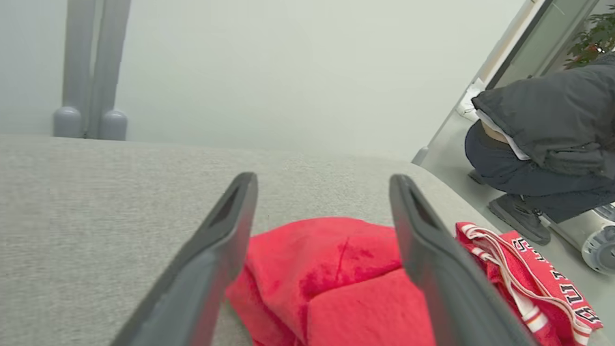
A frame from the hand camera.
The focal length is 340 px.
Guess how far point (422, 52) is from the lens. About 85.7 cm.
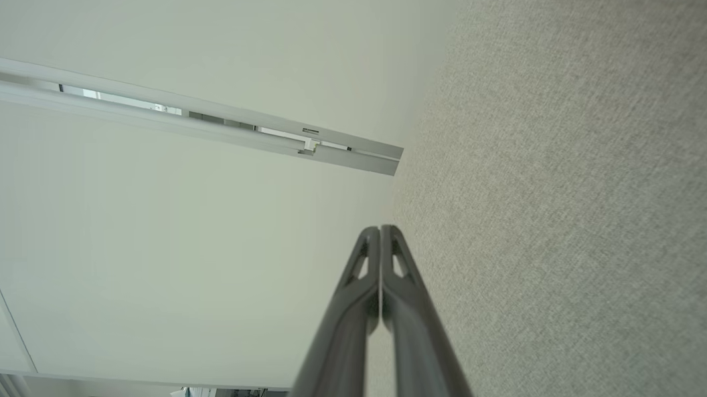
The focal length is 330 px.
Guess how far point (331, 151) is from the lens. About 77.6 cm.
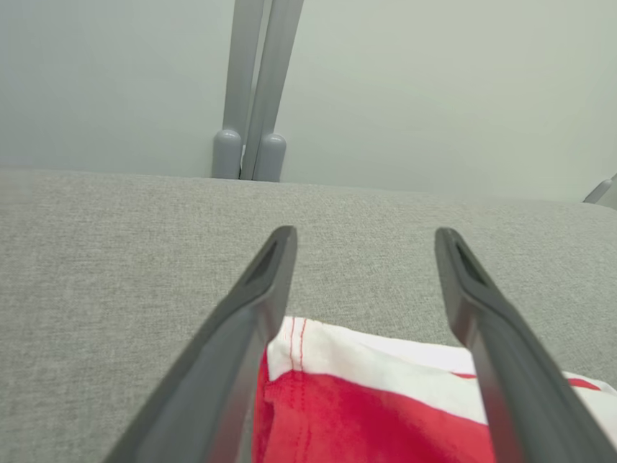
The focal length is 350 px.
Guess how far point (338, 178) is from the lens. About 66.4 cm.
